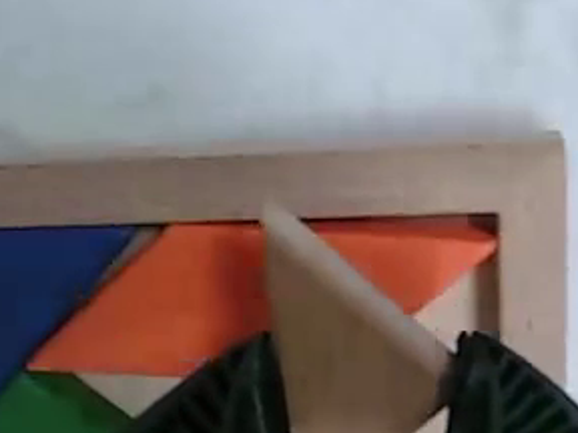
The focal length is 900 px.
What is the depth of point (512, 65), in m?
0.127
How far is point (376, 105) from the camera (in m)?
0.130
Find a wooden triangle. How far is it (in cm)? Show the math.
Position in the image: (328, 385)
Endpoints: (282, 365), (448, 352)
Size in pixels = √((448 − 282)² + (365 − 352)²) = 167 px
True size ≈ 2.3 cm
Distance from the camera = focal length × true size / size in pixels = 900 × 2.3 / 167 = 12.4 cm
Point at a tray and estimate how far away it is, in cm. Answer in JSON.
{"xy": [530, 257], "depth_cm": 13.0}
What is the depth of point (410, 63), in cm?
12.7
